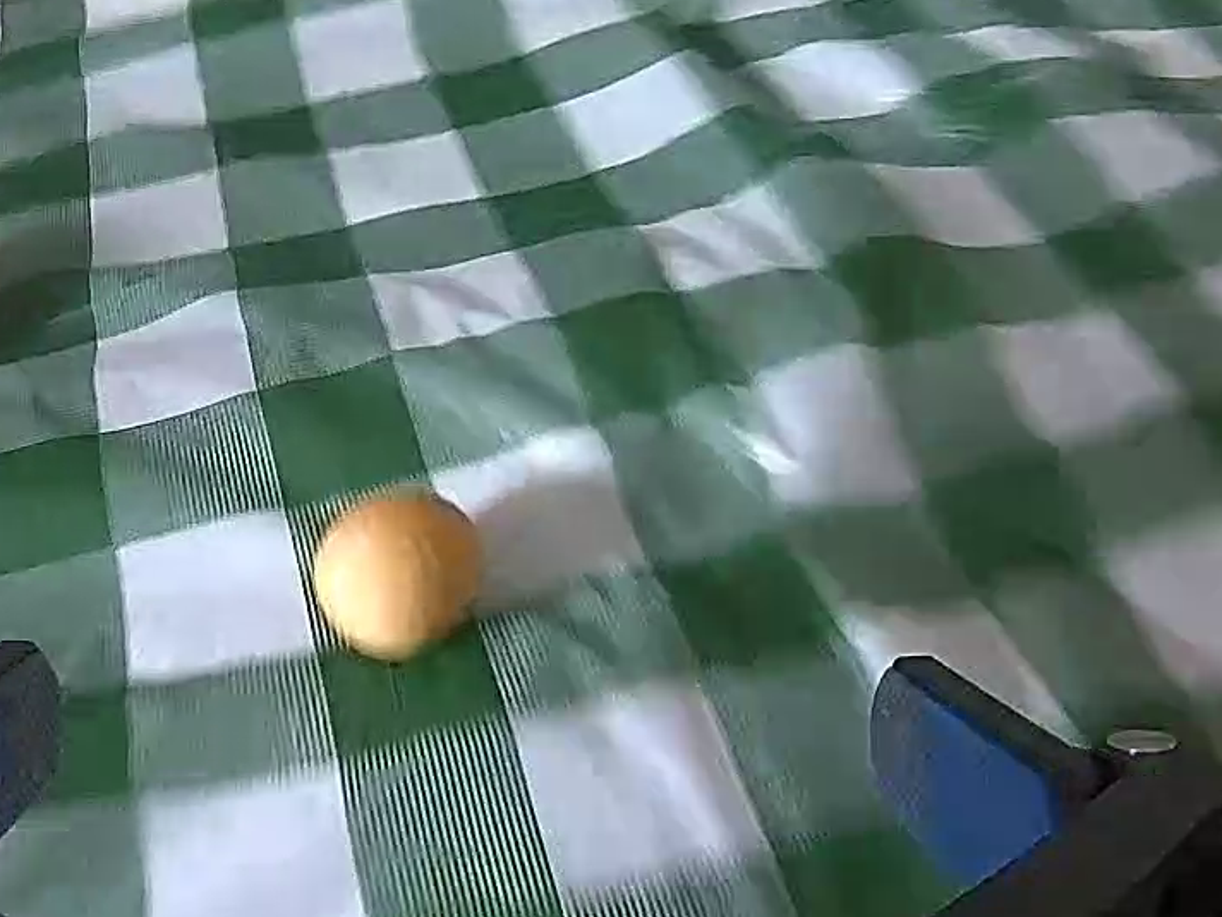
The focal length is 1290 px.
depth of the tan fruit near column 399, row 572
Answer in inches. It's about 8 in away.
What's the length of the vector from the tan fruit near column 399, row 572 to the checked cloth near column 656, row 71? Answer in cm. 17 cm
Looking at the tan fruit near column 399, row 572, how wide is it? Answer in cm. It's about 3 cm across.
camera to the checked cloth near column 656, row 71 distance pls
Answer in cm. It's about 32 cm away.
